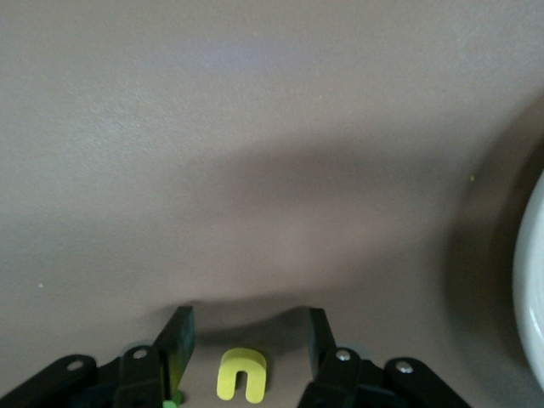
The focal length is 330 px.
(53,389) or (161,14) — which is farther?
(161,14)

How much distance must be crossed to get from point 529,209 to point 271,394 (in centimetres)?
14.4

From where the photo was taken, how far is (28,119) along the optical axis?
145 mm

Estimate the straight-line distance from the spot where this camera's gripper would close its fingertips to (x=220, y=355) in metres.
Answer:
0.022

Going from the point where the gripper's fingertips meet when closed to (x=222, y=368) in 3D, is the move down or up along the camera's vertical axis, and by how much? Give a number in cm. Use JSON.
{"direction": "down", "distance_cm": 1.8}

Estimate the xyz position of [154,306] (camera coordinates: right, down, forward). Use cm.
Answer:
(-5.8, 4.9, 16.0)

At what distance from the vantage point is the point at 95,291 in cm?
15.9

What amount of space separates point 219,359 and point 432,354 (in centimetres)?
10.5

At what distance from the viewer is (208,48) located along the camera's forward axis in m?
0.139

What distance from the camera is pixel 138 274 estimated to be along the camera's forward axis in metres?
0.157

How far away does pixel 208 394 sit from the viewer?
0.551ft

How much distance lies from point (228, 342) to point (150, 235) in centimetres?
6.5

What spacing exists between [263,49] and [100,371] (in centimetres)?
13.8

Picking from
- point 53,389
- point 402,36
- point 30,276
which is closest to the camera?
point 53,389

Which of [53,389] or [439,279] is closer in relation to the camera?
[53,389]

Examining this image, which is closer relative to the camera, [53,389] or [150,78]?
[53,389]

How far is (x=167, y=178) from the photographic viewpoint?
0.149 meters

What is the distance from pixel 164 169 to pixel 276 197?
0.052m

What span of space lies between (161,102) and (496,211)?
0.158 metres

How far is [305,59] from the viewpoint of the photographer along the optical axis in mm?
140

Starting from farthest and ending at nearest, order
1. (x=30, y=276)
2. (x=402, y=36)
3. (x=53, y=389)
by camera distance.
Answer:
(x=30, y=276)
(x=402, y=36)
(x=53, y=389)

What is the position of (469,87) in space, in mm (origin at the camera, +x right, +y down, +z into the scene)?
(84, -50, 140)

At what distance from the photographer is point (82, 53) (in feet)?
0.461

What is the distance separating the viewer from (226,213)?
15.1 centimetres

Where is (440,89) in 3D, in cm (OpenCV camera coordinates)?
(7.2, -5.0, 14.0)

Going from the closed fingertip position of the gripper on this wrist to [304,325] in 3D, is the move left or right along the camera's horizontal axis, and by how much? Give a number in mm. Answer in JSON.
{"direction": "right", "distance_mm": 26}

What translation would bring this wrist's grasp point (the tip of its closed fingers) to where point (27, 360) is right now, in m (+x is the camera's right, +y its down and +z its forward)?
(-0.114, 0.019, 0.002)
